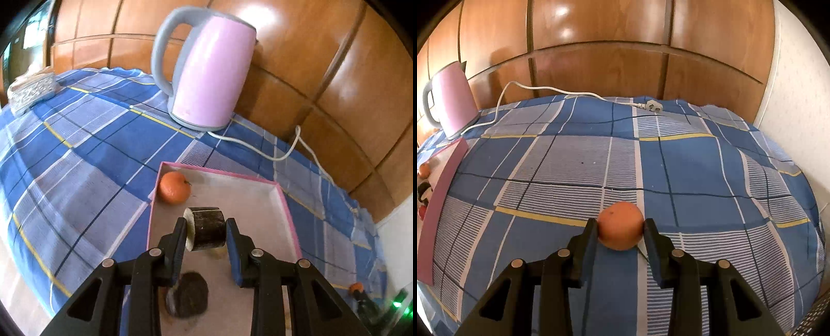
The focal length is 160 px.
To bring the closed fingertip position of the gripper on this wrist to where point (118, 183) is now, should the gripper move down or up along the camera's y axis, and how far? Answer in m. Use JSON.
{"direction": "up", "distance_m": 0.030}

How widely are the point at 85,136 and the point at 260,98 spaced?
0.449 meters

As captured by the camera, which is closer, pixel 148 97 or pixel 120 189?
pixel 120 189

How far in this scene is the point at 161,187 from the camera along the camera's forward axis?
0.174m

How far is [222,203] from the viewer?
0.725 feet

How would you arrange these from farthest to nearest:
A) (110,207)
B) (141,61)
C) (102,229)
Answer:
(141,61)
(110,207)
(102,229)

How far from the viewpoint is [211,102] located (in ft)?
0.900

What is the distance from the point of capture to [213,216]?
115 mm

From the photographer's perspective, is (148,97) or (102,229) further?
(148,97)

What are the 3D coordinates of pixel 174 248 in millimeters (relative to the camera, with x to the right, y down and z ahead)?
(-16, 36, 78)

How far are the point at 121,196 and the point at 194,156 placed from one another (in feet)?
0.450

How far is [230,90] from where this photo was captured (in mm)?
266

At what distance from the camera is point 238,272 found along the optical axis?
0.066 meters

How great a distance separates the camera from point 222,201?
0.224 m

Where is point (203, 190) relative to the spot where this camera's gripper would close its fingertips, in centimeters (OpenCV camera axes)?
(-0.2, -2.0, 9.4)

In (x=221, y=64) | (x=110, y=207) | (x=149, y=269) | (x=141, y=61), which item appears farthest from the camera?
(x=141, y=61)

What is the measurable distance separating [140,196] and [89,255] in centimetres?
10.0

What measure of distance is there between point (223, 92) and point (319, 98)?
1.013 feet

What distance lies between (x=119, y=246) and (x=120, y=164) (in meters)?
0.121

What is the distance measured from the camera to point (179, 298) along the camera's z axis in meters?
0.104

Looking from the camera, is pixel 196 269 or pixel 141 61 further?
pixel 141 61

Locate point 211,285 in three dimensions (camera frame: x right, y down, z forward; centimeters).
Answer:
(0.8, 11.6, 14.8)

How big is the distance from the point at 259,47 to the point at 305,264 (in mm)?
477

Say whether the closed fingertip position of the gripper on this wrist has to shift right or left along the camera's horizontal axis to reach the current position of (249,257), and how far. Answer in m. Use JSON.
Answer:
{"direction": "right", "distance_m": 0.023}

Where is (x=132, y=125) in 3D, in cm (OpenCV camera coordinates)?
(-14.1, -10.6, 27.3)

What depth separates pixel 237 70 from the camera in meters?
0.236

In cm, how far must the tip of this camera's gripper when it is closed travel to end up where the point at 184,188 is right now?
6.1
